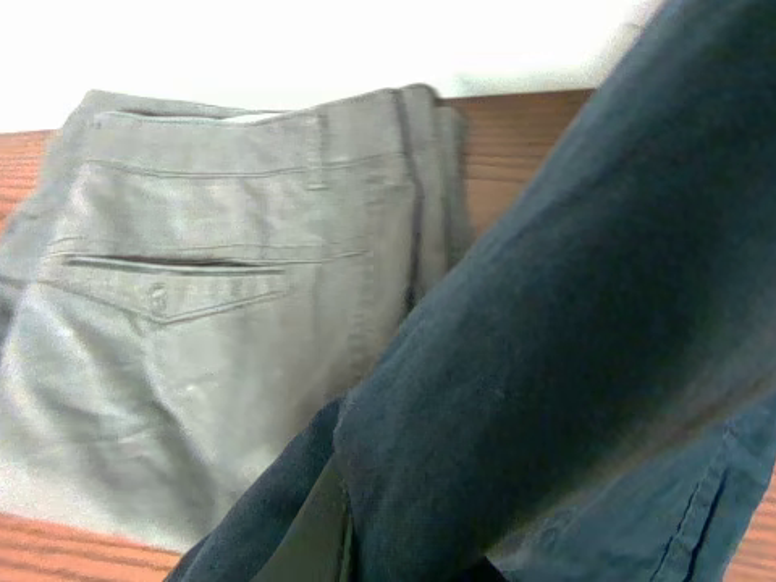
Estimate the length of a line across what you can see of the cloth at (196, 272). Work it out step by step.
Actual span ≈ 27.6 cm
Edges: (7, 512), (330, 103)
Span in pixels = √((330 − 7)² + (512 − 103)²) = 521 px
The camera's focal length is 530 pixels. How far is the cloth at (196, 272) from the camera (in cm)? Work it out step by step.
Depth = focal length × actual span ÷ span in pixels = 530 × 27.6 ÷ 521 = 28.1 cm
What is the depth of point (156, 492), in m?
0.253
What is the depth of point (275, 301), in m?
0.271
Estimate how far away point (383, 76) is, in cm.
28.6
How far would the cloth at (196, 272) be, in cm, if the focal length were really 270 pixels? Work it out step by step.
Depth = focal length × actual span ÷ span in pixels = 270 × 27.6 ÷ 521 = 14.3 cm
